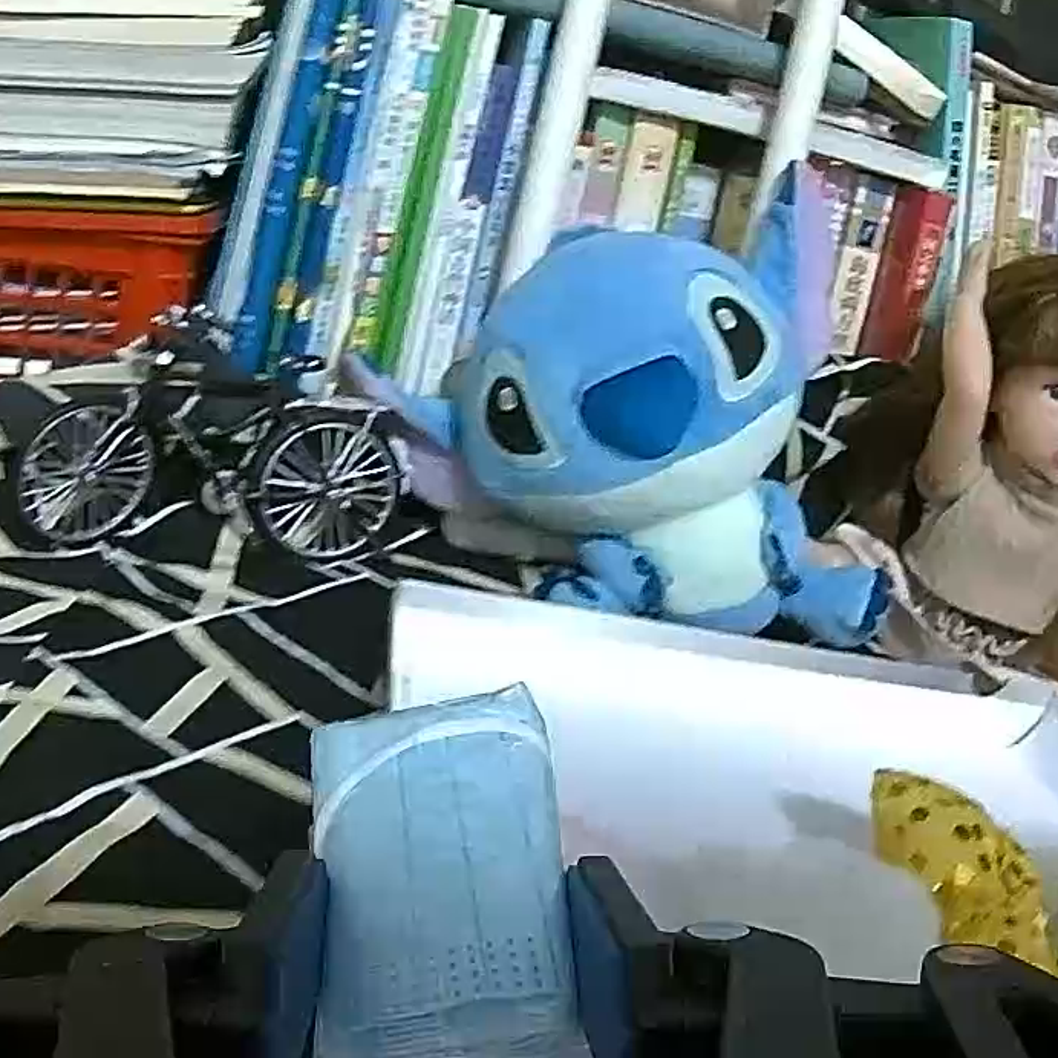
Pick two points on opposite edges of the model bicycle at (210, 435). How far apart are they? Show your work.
Real span ≈ 15.5 cm
Edges: (42, 426), (390, 445)
Apparent span = √((390 - 42)² + (445 - 426)²) = 349 px
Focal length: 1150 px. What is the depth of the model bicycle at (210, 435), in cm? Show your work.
Depth = focal length · real span / apparent span = 1150 · 15.5 / 349 = 51.1 cm
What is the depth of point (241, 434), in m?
0.501
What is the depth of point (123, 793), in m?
0.327
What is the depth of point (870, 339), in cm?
57.6
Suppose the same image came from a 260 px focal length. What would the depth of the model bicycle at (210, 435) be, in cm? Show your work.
Depth = focal length · real span / apparent span = 260 · 15.5 / 349 = 11.5 cm
